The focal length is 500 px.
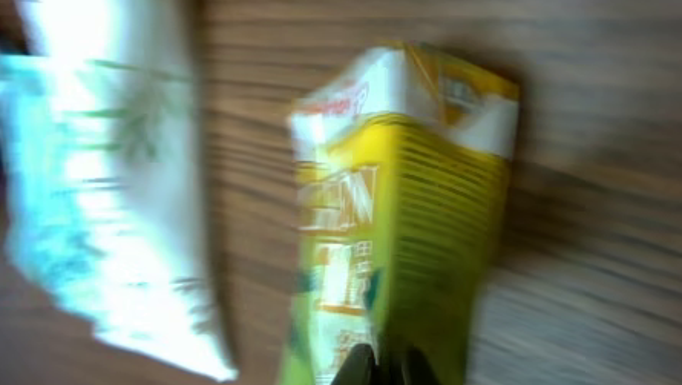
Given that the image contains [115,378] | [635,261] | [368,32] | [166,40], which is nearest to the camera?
[635,261]

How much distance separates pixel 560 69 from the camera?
138mm

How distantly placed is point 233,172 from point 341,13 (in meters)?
0.085

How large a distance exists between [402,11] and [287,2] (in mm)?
45

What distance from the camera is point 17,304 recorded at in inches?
14.35

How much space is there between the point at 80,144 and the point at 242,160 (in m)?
0.059

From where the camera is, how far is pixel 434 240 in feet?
0.341

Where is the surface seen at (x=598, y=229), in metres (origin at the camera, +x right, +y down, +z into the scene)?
(0.079, 0.011, 0.145)

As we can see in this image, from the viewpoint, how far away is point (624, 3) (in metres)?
0.125

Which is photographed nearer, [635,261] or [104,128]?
[635,261]

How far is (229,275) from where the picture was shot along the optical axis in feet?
0.787

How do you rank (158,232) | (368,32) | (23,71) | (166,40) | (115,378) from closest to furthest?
(368,32) → (166,40) → (158,232) → (23,71) → (115,378)

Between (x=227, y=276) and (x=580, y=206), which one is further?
(x=227, y=276)

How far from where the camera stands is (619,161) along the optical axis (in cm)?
13.7

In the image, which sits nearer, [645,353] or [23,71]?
[645,353]

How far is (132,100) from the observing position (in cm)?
18.7

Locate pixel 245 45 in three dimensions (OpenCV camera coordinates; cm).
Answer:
(-3.6, -5.7, 19.4)

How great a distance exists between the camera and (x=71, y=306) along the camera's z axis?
26.9 centimetres

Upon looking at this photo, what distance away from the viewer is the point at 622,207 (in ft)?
0.459

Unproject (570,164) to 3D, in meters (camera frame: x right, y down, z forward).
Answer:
(0.070, -0.008, 0.144)

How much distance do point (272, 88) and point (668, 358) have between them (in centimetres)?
16.5

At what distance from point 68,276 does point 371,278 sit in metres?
0.217
